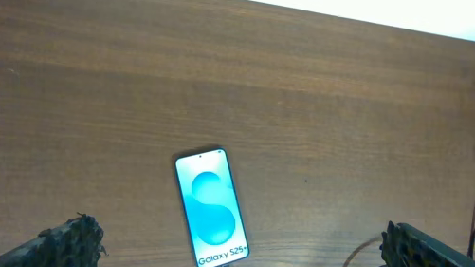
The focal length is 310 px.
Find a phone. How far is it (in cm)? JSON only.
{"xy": [219, 240], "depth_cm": 43.0}
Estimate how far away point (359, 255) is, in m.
0.486
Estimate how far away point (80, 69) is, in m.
0.434
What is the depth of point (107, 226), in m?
0.408
